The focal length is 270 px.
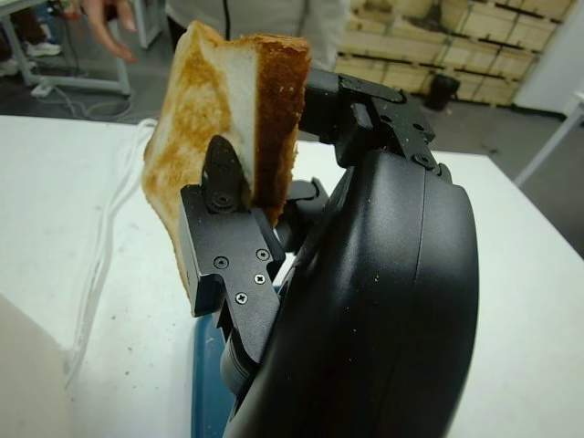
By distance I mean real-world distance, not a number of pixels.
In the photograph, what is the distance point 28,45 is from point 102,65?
607 millimetres

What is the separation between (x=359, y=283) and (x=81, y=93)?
2636mm

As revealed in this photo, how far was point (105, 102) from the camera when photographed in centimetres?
197.2

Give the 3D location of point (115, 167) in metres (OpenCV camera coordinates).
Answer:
(-0.219, -0.062, 0.359)

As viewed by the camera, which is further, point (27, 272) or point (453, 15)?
point (453, 15)

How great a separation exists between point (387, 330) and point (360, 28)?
8.271 feet

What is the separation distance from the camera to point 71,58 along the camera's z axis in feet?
7.72

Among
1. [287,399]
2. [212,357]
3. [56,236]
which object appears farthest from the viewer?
[56,236]

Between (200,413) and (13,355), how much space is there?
0.385 feet

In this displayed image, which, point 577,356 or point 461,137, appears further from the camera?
point 461,137

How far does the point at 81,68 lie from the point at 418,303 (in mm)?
3001

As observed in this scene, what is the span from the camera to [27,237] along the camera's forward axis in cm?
26.5

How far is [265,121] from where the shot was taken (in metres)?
0.09

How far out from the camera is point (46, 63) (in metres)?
2.25

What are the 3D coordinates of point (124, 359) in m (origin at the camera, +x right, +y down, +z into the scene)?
(-0.120, 0.110, 0.207)

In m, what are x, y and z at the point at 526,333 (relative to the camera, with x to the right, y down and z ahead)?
(0.250, 0.122, 0.273)

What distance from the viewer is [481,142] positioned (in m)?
2.22

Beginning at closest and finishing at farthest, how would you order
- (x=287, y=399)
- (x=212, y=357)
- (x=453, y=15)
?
(x=287, y=399) < (x=212, y=357) < (x=453, y=15)

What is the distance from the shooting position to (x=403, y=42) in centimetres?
215.7

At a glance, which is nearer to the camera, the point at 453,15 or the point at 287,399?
the point at 287,399

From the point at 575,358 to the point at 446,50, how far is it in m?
2.71

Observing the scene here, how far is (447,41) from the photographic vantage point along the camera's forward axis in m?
2.19

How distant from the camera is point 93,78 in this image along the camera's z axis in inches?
84.45
